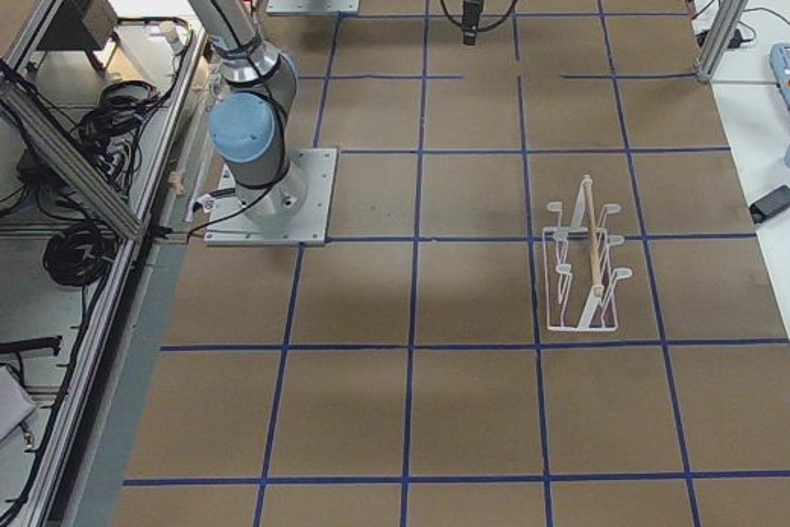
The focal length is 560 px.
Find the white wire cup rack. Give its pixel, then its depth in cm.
(579, 277), 112.6 cm
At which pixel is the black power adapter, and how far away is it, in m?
(783, 195), 1.301 m
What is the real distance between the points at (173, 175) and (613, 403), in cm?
201.1
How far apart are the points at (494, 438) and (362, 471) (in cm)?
23.2
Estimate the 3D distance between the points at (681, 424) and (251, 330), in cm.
81.3
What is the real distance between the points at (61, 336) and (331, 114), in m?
1.208
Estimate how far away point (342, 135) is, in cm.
131.5
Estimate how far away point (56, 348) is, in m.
1.767
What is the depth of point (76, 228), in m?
1.954
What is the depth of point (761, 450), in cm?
96.1
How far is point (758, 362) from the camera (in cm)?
104.0
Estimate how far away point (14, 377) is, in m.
1.672
